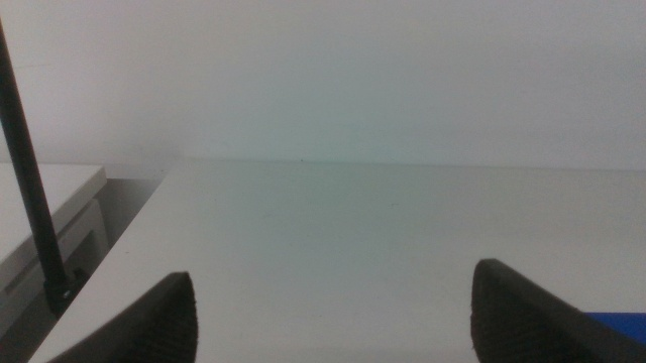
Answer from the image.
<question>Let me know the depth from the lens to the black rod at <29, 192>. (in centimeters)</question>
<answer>43.9 cm from the camera.</answer>
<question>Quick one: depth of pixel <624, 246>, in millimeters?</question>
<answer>I'd estimate 488 mm.</answer>
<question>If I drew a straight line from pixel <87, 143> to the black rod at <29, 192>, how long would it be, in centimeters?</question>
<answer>~24.0 cm</answer>
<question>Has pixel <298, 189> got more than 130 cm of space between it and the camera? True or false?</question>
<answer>false</answer>
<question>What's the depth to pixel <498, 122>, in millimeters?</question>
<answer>I'd say 634 mm.</answer>
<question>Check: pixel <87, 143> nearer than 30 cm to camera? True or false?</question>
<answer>false</answer>
